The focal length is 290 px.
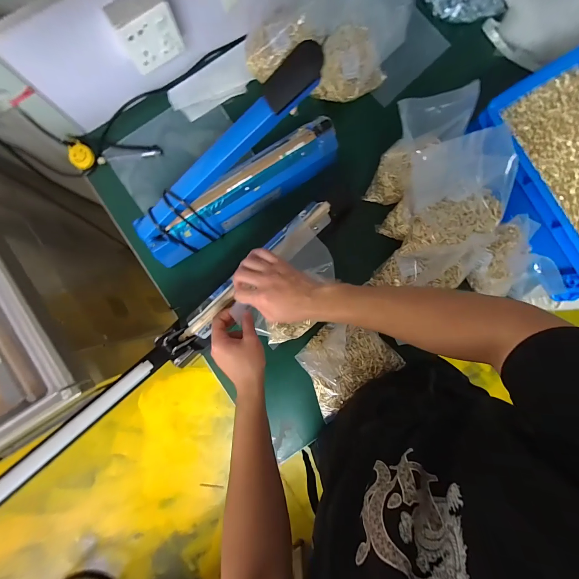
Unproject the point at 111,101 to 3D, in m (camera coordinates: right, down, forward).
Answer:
(-0.338, -0.356, 0.554)

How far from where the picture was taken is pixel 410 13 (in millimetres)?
605

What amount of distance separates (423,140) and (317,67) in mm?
254

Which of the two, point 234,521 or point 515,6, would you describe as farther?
point 515,6

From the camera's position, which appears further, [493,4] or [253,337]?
[493,4]

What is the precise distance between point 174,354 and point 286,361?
24.0 centimetres

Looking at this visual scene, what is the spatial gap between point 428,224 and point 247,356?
1.168ft

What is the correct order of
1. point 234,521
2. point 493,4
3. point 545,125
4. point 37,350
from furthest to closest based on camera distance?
point 493,4 > point 545,125 > point 37,350 > point 234,521

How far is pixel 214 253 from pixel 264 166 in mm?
194

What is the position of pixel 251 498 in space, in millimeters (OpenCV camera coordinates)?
(-45, 247, 345)

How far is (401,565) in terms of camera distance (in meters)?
0.202

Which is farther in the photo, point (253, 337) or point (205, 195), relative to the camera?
point (205, 195)

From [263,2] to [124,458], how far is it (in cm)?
160.0

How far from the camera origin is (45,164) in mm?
621

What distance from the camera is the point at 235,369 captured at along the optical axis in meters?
0.408

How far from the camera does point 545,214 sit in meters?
0.503

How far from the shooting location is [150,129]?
0.580m

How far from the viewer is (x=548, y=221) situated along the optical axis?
19.79 inches

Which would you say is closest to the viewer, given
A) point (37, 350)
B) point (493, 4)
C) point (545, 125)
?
point (37, 350)

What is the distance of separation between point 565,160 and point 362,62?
16.01 inches

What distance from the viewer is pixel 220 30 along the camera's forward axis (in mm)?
561

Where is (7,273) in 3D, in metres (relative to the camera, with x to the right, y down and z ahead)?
(-0.435, -0.025, 0.451)

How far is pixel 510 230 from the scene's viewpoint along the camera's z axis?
20.77 inches
